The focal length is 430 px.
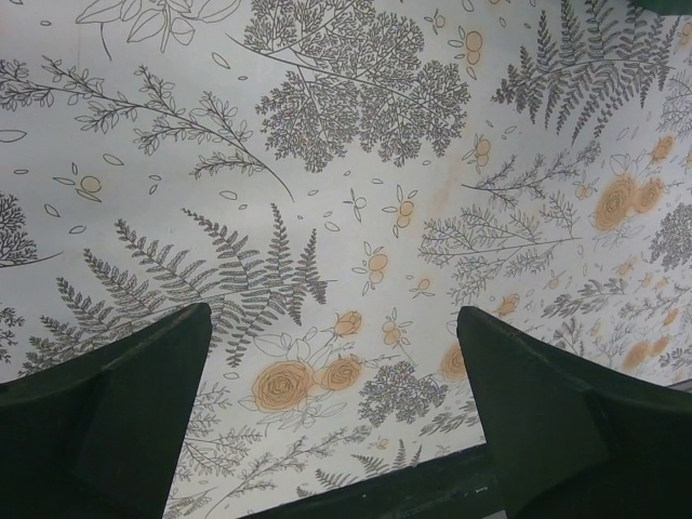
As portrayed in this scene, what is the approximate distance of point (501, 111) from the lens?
0.251 metres

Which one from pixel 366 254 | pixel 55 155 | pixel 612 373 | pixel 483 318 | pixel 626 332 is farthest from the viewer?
pixel 626 332

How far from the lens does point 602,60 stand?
268 mm

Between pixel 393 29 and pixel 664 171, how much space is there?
0.917 ft

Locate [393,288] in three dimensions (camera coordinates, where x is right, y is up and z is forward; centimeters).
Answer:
(3.6, -1.6, 27.4)

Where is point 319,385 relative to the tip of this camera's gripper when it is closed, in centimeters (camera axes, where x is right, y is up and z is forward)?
(-1.1, -6.3, 13.3)

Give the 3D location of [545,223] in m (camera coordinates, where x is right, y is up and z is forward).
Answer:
(0.152, 0.029, 0.308)

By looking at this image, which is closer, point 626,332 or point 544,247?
point 544,247

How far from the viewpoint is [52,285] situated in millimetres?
190

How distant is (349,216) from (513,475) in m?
0.160

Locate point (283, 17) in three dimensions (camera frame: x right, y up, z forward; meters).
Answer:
(-0.023, 0.107, 0.184)

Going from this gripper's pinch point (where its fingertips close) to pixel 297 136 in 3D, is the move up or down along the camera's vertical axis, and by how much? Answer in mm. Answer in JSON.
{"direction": "up", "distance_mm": 80}

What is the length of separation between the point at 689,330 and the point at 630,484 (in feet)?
1.837

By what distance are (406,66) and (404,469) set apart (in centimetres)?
31.7

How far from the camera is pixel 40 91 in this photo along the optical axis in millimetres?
160

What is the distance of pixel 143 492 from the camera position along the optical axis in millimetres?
100

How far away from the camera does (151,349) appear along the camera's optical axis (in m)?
0.104

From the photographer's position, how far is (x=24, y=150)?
16.5 cm

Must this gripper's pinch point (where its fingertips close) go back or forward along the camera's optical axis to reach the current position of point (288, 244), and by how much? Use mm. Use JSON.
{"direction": "forward", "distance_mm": 81}

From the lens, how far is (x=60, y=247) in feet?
0.606

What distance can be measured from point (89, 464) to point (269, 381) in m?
0.188

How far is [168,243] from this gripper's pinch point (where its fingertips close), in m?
0.100

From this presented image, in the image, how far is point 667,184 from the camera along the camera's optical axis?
352 mm

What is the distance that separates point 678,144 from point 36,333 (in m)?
0.454

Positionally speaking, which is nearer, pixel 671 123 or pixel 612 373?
pixel 612 373

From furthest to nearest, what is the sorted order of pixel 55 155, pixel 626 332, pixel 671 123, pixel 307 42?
1. pixel 626 332
2. pixel 671 123
3. pixel 307 42
4. pixel 55 155

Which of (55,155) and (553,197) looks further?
(553,197)
